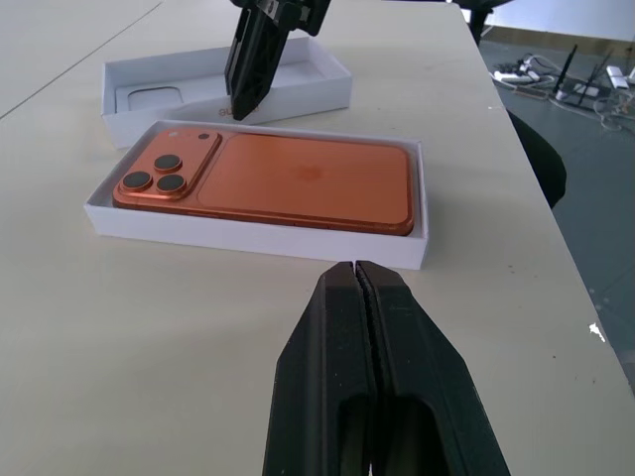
- Along the viewing direction, how far away is pixel 137,96? Roughly is fine. Write numbers in words.
- thirty-two centimetres
- the depth at pixel 374,185? Roughly is fine. Write numbers in words.
- twenty-one centimetres
- From this vantage point, how far off is pixel 379,170? Roughly is fine. Write numbers in words.
- twenty-two centimetres
- is pixel 76,140 nearer to camera compared to pixel 113,218
(Y/N)
- N
- what is distance between pixel 435,87 and pixel 374,185
Roughly is fine. Write numbers in words.
- nineteen centimetres
- pixel 345,337 further from lens than pixel 435,87
(Y/N)
- N
